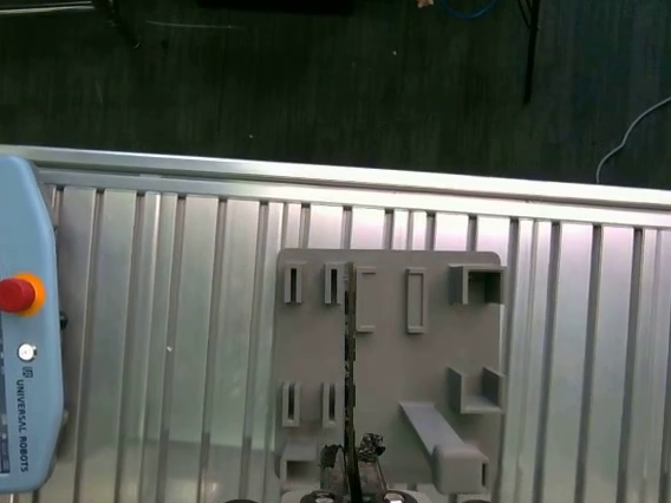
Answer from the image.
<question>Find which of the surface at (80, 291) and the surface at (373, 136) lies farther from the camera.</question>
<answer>The farther one is the surface at (373, 136).</answer>
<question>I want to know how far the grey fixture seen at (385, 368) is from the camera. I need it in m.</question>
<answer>The grey fixture seen at (385, 368) sits about 0.433m away.</answer>
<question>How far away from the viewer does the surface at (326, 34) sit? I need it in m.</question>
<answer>Approximately 1.275m.</answer>
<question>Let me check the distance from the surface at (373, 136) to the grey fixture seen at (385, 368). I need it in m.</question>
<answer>Close to 0.924m.</answer>
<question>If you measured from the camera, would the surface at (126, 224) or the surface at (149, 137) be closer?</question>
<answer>Going with the surface at (126, 224).</answer>
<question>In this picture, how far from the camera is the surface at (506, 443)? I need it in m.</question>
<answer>The surface at (506, 443) sits about 0.439m away.</answer>
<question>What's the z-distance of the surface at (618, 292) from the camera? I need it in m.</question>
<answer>The camera is 0.449m from the surface at (618, 292).</answer>
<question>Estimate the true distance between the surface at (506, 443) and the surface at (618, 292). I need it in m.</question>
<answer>It's about 0.179m.</answer>
